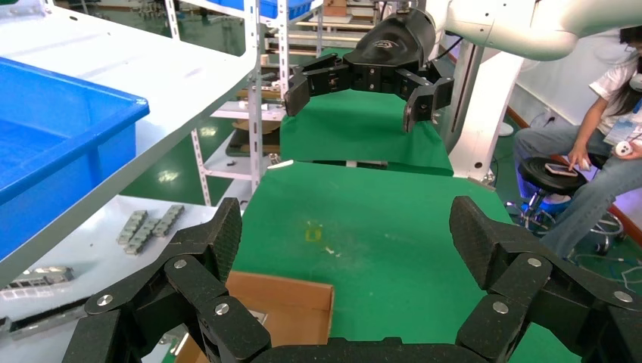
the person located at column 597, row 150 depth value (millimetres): 1711
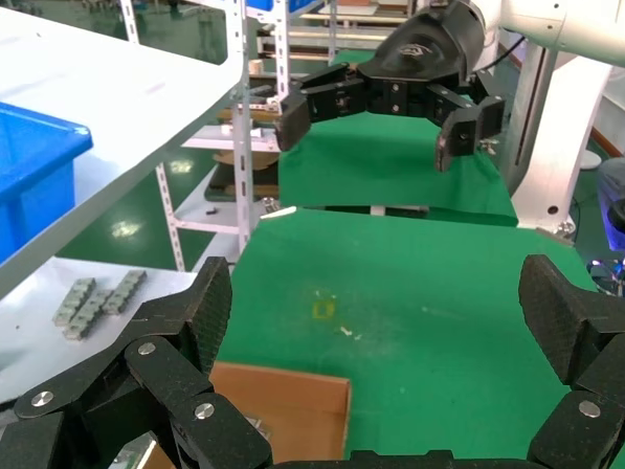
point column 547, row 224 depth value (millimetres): 1904
